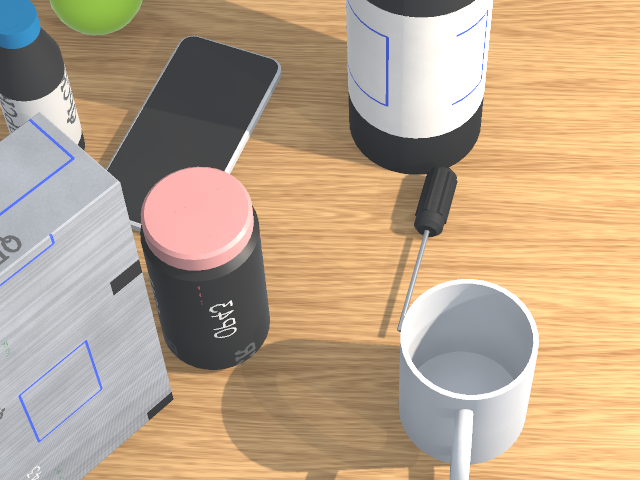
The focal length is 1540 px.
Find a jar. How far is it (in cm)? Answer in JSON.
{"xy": [206, 267], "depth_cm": 82.9}
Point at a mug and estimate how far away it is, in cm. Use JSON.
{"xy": [466, 359], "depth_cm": 92.3}
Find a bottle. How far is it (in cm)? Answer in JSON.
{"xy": [33, 72], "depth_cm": 92.8}
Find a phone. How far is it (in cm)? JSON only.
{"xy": [193, 116], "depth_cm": 102.2}
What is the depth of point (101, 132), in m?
1.028
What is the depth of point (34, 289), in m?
0.729
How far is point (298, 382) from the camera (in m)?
0.922
